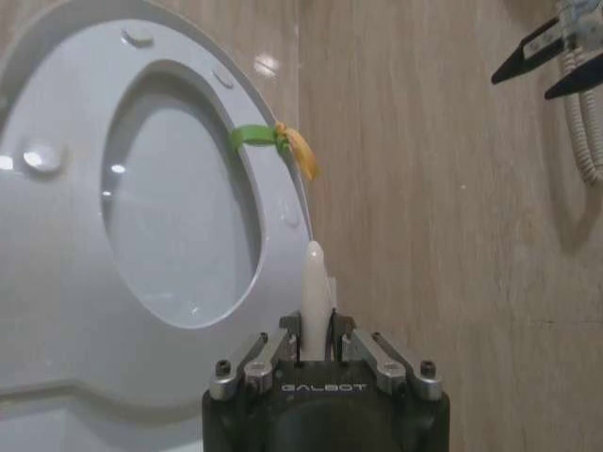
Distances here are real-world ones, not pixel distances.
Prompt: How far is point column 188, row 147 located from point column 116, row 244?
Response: approx. 16 cm

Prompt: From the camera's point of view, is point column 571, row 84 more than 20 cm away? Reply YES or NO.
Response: YES

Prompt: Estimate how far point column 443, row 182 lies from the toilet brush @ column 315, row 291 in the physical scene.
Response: approx. 53 cm

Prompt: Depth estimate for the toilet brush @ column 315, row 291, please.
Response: approx. 20 cm

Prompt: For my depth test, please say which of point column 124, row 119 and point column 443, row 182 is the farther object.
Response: point column 443, row 182

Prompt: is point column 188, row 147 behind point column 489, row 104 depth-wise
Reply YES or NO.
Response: NO

